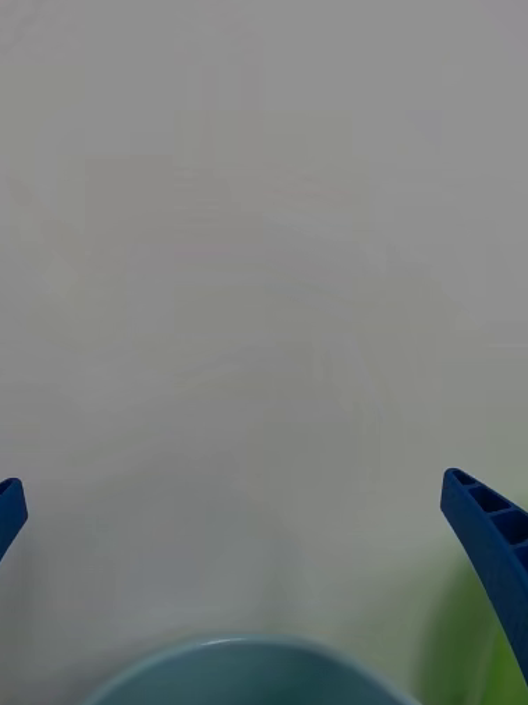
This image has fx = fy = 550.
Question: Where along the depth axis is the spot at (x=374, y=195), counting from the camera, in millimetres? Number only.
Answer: 218

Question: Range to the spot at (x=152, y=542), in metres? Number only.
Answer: 0.216

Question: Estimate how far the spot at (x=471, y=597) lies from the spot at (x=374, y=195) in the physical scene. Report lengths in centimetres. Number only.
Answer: 23.5

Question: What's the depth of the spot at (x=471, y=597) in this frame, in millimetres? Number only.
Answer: 317

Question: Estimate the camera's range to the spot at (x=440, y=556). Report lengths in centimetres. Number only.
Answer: 29.9

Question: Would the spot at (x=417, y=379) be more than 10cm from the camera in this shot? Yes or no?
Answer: Yes

